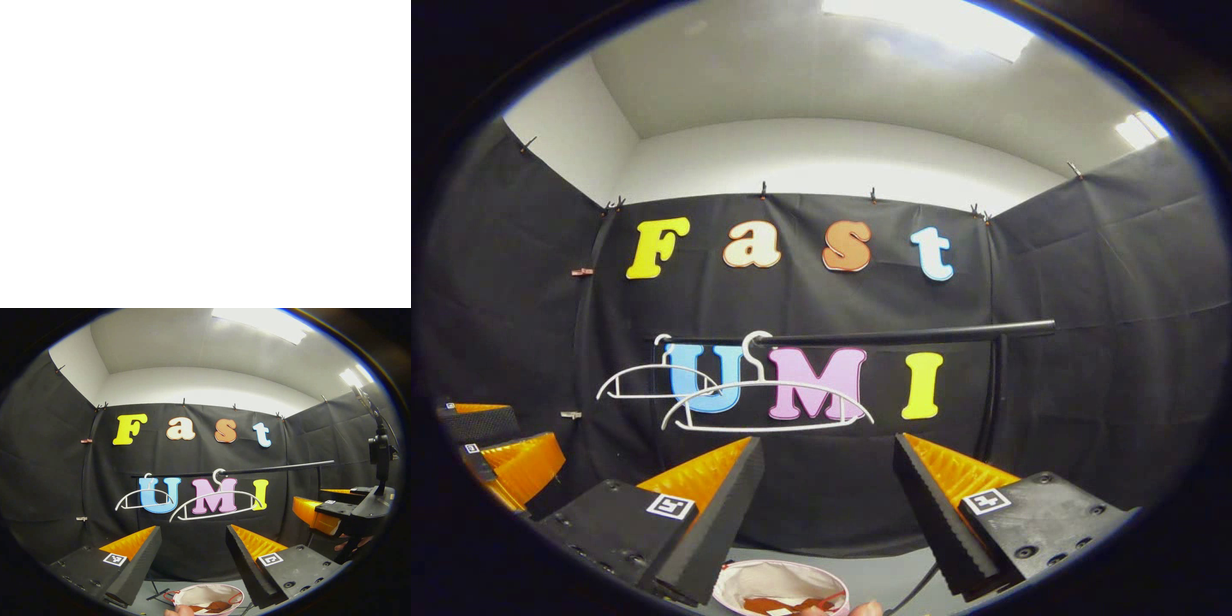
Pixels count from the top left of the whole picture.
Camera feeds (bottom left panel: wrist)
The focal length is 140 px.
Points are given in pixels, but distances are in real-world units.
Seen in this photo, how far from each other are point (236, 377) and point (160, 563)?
292.1cm

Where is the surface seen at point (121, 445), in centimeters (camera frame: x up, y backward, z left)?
(16.0, -97.2, 69.3)

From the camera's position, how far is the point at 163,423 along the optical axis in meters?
1.130

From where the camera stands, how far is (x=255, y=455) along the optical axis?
1.206m

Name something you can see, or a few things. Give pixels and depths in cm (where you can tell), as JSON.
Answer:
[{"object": "clothes", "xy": [215, 606]}, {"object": "rail", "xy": [262, 469], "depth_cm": 44.2}, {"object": "hamper", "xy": [206, 591]}]

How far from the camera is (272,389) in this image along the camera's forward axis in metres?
1.873

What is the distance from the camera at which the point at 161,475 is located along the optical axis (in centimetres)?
63.3

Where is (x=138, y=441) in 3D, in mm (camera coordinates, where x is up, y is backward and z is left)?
(190, -1023, 546)

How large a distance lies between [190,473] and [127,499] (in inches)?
25.48

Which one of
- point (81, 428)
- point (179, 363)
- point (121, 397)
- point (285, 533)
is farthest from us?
point (179, 363)

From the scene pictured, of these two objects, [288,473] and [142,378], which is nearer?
[288,473]

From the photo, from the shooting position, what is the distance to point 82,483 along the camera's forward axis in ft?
2.408

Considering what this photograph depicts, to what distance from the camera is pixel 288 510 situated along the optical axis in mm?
1071

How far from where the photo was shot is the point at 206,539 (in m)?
0.888

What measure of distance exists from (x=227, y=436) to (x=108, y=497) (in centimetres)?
116.2

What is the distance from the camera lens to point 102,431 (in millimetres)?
948

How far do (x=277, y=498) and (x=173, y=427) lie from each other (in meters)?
1.186
